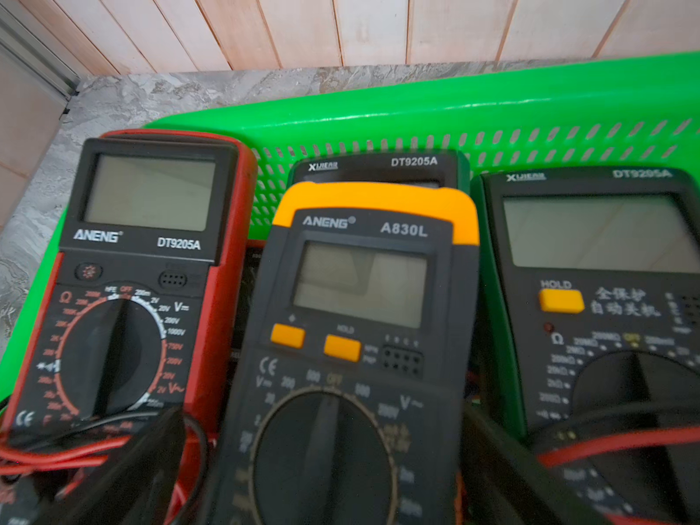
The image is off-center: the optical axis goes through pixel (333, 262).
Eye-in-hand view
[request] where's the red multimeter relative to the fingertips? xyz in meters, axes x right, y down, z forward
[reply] (-0.081, -0.015, 0.029)
